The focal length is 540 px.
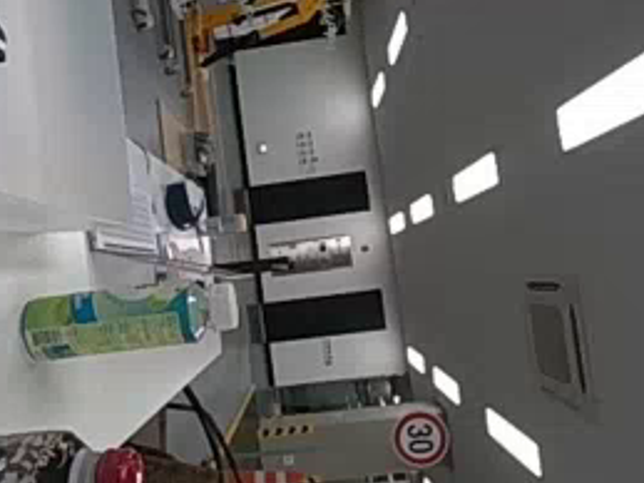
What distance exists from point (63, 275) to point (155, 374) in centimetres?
64.7

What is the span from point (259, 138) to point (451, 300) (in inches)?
177.45

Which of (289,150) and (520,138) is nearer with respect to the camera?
(520,138)

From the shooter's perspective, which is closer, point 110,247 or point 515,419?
point 110,247

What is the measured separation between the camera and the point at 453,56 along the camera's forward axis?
509.8 centimetres

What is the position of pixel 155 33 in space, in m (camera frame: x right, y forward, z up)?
(-1.341, 4.238, 1.672)

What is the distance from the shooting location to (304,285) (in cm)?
876.8

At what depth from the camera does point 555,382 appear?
381.1 centimetres

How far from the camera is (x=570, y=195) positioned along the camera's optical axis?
11.247ft

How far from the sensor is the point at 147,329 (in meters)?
0.429

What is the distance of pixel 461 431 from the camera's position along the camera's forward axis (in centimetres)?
590.7

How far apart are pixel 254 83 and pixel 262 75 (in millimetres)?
176

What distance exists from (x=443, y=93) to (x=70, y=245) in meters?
5.300

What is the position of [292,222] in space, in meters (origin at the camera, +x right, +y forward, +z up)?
(-0.509, 8.843, 0.304)

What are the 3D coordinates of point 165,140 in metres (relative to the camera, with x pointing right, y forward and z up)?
(-1.239, 4.165, 0.796)

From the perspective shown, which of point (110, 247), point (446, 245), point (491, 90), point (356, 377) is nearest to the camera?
point (110, 247)

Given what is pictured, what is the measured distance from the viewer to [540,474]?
417.3 centimetres

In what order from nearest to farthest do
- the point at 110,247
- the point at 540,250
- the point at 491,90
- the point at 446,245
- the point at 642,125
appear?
the point at 110,247, the point at 642,125, the point at 540,250, the point at 491,90, the point at 446,245

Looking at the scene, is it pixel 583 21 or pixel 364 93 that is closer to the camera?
pixel 583 21

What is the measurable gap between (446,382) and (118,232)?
5.806m

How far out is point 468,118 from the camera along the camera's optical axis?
489.1 centimetres

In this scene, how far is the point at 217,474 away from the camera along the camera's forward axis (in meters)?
1.473

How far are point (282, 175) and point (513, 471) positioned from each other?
5.630 m
